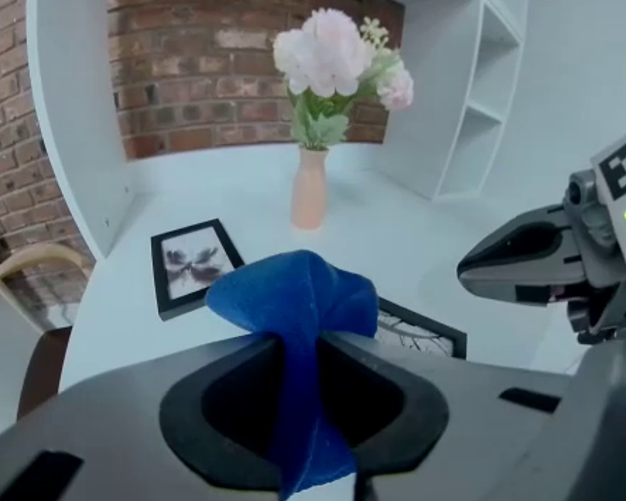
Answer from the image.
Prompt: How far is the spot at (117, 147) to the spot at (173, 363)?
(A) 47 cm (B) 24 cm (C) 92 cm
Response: A

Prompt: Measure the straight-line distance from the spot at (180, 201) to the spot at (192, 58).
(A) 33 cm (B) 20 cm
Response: A

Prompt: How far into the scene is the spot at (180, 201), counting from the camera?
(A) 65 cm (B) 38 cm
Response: B

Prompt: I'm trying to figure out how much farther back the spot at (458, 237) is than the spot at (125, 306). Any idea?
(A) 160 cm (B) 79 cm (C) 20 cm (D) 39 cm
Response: C

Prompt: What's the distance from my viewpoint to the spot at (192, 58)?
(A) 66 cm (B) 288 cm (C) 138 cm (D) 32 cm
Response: D

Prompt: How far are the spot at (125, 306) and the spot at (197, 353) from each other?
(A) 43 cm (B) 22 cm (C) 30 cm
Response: B

